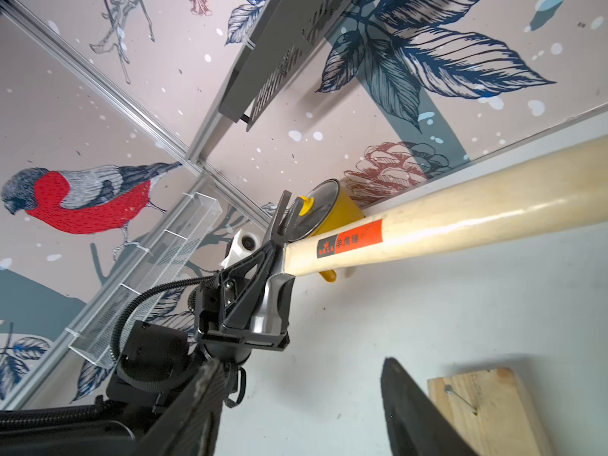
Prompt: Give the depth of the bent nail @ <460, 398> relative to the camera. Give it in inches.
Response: 9.7

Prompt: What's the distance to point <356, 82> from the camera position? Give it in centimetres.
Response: 49.3

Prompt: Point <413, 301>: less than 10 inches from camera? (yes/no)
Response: no

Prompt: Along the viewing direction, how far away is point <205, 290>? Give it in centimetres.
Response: 26.7

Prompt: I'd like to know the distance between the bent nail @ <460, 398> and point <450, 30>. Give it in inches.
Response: 18.0

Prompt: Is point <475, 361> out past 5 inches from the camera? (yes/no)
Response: yes

